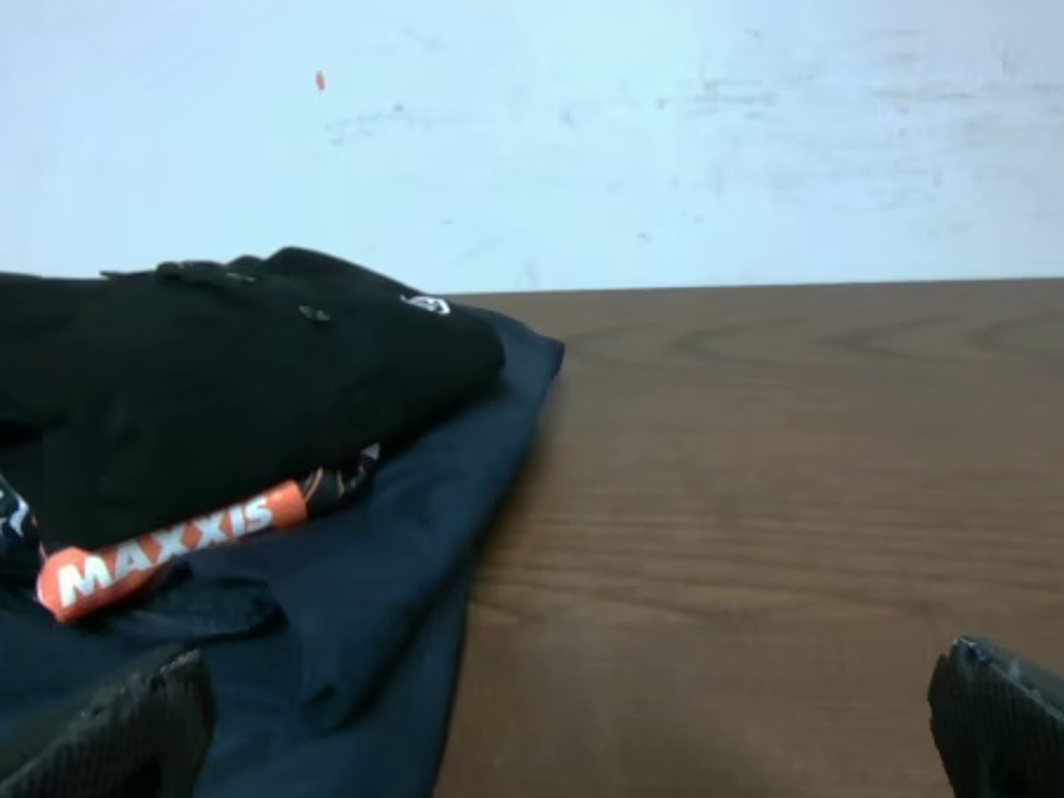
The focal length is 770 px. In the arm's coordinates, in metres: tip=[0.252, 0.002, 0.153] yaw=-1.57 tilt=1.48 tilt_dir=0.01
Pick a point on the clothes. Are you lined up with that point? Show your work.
Clothes: pixel (173, 387)
Where the gripper would land if lowered straight down: below the image
Gap right in the image ~ -0.137 m
Gap up in the image ~ 0.158 m
Image right, in the arm's axes = (cos(yaw), sin(yaw)) = (cos(-1.57), sin(-1.57)) = (0.001, -1.000)
Image up, in the arm's axes = (-sin(yaw), cos(yaw)) = (1.000, 0.001)
Move = gap right * image right + gap up * image up = -0.137 * (0.001, -1.000) + 0.158 * (1.000, 0.001) = (0.158, 0.137) m
New position = tip + move = (0.252, 0.002) + (0.158, 0.137) = (0.410, 0.139) m
Distance to move = sqrt(0.158**2 + 0.137**2) = 0.209 m
Lined up (within 0.02 m)? 0.209 >= 0.02, so no
